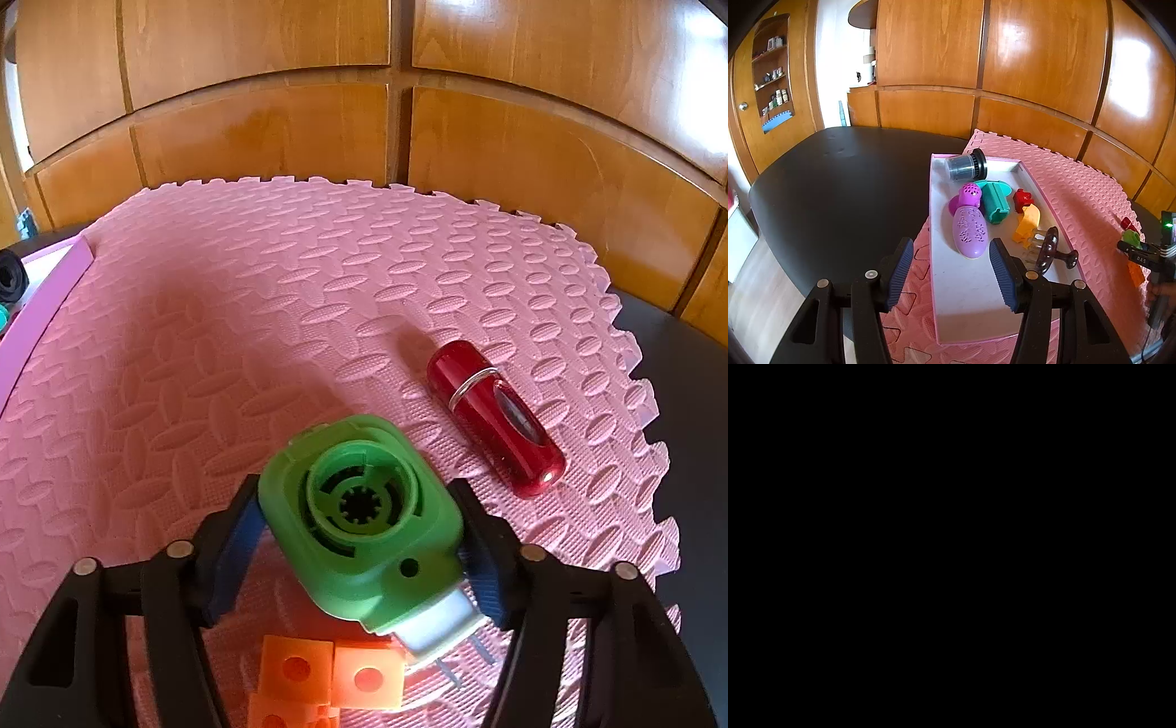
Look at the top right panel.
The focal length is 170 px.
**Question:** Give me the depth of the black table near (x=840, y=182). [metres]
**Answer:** 0.340 metres from the camera.

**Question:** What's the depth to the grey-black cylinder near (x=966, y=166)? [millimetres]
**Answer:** Looks like 279 millimetres.

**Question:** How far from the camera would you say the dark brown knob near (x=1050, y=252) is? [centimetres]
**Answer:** Close to 15.5 centimetres.

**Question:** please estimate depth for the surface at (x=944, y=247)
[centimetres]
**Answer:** The camera is 20.9 centimetres from the surface at (x=944, y=247).

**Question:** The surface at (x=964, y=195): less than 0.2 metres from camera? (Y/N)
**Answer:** N.

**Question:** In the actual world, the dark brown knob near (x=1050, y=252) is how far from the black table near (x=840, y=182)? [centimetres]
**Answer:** They're about 41.7 centimetres apart.

